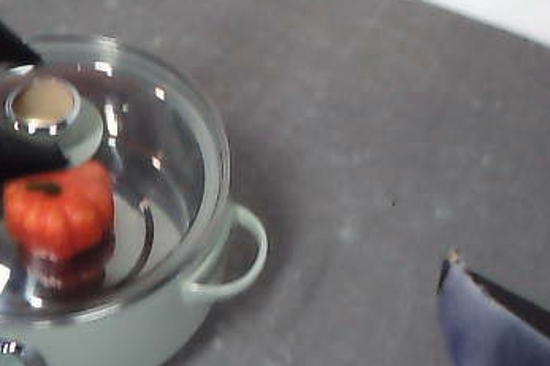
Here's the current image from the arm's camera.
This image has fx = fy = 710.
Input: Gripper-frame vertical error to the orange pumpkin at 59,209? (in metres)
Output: Move 0.150 metres down.
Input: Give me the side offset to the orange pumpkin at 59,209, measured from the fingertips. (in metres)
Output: Probably 0.090 metres to the left.
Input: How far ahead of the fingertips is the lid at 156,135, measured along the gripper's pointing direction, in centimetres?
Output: Looks like 40.4 centimetres.
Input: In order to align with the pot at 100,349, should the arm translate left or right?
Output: It's left for the pot at 100,349.
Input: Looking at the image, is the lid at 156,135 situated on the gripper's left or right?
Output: Left, I think.
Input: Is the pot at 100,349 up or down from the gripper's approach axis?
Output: In the gripper's own frame, pointing straight at the pot at 100,349 requires the gripper to move down.
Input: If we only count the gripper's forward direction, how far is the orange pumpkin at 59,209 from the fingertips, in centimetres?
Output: Close to 32.4 centimetres.
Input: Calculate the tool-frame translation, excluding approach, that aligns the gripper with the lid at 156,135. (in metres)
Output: Move 0.027 metres to the left and 0.125 metres down.
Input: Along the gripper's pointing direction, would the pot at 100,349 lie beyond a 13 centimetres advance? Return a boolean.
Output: True
